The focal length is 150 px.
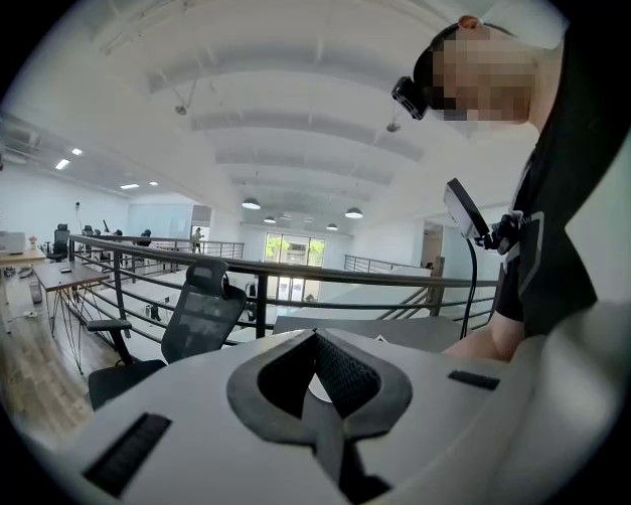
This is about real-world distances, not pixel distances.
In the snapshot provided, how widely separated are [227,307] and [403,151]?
4.355 m

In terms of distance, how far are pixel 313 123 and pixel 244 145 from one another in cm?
211.5

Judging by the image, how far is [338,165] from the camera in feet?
14.082

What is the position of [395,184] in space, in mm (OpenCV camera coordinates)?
(2489, -2140, 4247)

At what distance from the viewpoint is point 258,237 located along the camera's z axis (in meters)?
6.737

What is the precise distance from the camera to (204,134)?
9.303ft

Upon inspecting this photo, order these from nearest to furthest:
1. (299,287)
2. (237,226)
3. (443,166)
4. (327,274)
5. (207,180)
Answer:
(327,274), (443,166), (207,180), (237,226), (299,287)

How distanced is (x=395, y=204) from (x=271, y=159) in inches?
158.72

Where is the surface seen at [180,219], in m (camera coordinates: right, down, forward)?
(-4.698, -1.151, 4.258)

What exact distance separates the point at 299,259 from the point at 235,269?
6096 millimetres

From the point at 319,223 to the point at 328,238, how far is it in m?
0.821

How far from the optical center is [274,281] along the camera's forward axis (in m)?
8.019

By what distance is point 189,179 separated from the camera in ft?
10.197

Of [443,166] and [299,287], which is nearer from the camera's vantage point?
[443,166]

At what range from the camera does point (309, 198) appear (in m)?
6.325

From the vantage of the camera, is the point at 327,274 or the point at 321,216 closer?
the point at 327,274

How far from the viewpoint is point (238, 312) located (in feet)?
2.005

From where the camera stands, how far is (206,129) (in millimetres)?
2590

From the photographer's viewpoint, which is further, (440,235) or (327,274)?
(440,235)

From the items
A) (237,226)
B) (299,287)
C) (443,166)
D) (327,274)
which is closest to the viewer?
(327,274)

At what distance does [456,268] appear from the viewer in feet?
12.052

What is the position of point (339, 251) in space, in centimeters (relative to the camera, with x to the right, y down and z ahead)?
(114.7, -2.3, 717.6)

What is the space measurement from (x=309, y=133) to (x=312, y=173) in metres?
1.839
